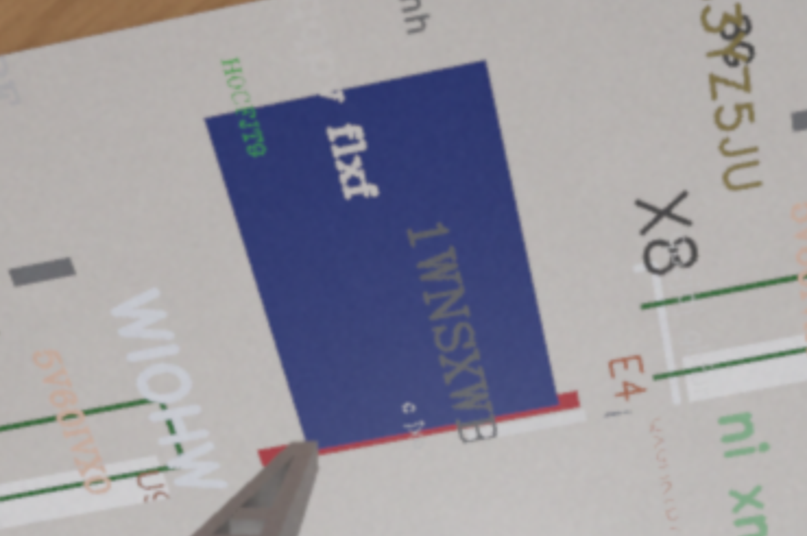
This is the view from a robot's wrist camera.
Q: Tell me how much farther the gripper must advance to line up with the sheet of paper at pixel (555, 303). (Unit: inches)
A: Approximately 2.6 inches.
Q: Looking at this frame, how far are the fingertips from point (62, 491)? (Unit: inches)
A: 5.2 inches from the fingertips.
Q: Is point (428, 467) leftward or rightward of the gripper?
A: Left, as far as I can tell.
